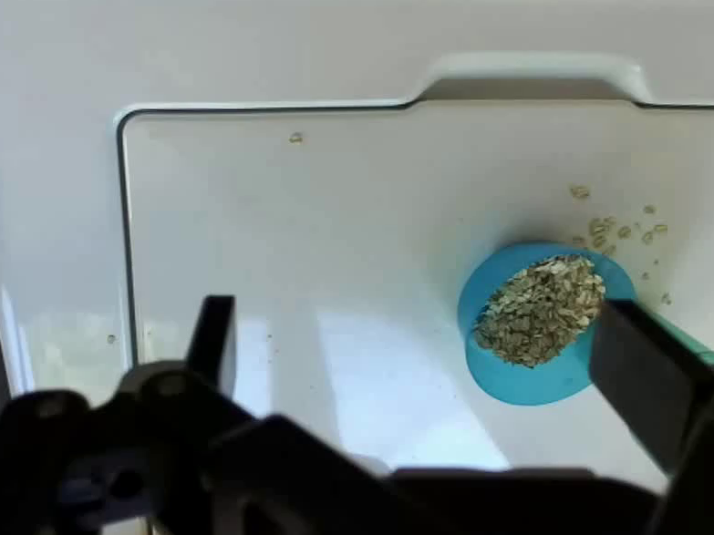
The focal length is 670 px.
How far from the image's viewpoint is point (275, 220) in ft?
1.388

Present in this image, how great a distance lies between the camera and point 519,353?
50.0 centimetres

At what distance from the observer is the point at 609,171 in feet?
1.538

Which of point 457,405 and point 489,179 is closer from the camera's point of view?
point 489,179

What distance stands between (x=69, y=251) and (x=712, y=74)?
42.4cm

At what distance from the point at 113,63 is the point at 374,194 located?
176 millimetres

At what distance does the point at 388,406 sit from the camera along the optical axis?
520 mm

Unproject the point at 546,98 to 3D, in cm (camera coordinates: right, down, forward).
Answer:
(11.8, -10.7, 43.5)

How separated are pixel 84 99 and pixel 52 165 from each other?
44 millimetres

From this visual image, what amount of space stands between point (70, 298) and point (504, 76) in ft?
1.012

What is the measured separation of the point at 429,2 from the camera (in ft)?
1.244

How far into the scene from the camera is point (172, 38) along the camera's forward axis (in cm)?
35.2

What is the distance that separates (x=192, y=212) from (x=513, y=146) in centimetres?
20.9

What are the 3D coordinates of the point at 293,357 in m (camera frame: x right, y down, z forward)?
(-0.046, 0.064, 0.477)

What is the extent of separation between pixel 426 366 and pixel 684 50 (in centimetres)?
26.9

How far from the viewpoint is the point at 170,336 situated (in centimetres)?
44.6

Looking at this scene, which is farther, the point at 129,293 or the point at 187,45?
the point at 129,293

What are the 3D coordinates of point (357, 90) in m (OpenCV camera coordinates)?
(0.000, -0.105, 0.396)

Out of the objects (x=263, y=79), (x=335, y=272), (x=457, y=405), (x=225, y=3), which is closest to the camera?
(x=225, y=3)

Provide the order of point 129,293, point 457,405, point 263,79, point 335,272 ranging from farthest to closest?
point 457,405 → point 335,272 → point 129,293 → point 263,79

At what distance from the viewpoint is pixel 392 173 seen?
0.427 m

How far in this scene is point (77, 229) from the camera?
39.2 cm

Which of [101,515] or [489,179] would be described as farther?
[489,179]
